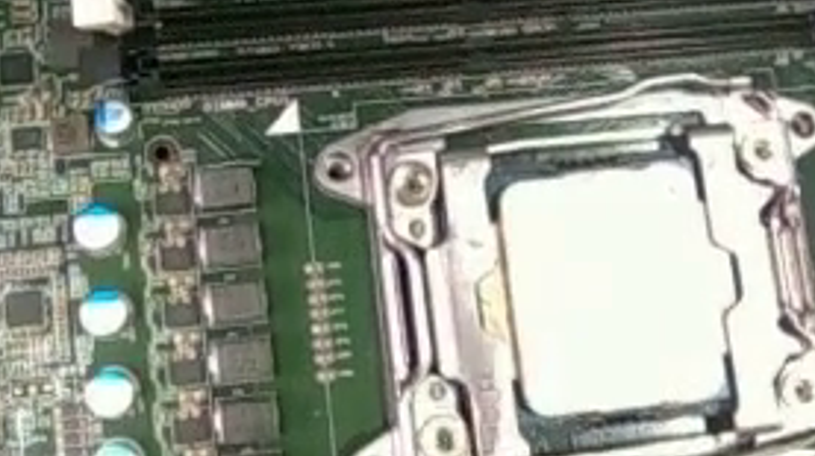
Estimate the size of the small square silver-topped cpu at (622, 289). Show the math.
Real size ≈ 4.5 cm
Edge pixels: (609, 167), (636, 410)
Size in the image = √((636 − 609)² + (410 − 167)²) = 244 px
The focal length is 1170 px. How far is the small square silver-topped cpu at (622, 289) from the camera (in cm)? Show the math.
Depth = focal length × real size / size in the image = 1170 × 4.5 / 244 = 21.6 cm
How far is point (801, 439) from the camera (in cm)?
22.1
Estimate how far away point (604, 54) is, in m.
0.231
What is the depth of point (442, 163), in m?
0.220
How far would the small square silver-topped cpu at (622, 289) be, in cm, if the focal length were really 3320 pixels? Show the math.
Depth = focal length × real size / size in the image = 3320 × 4.5 / 244 = 61.2 cm
